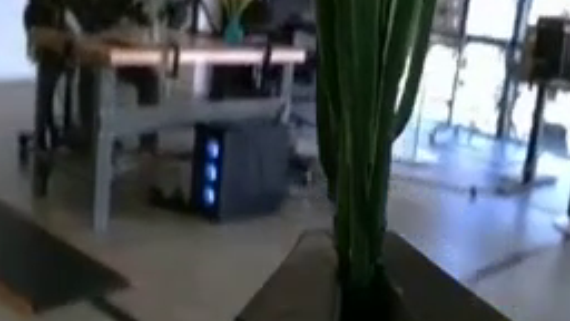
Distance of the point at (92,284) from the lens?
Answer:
288.4 centimeters
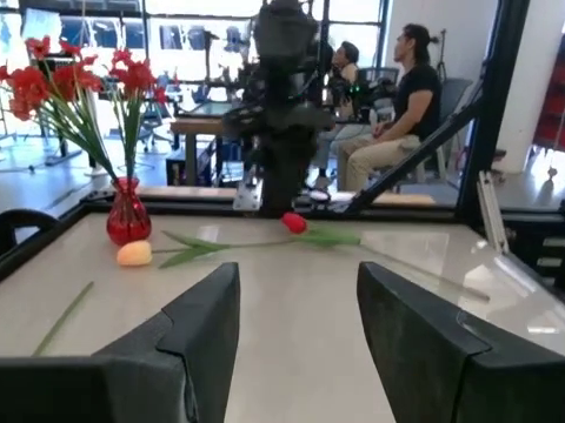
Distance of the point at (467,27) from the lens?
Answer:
408.2 centimeters
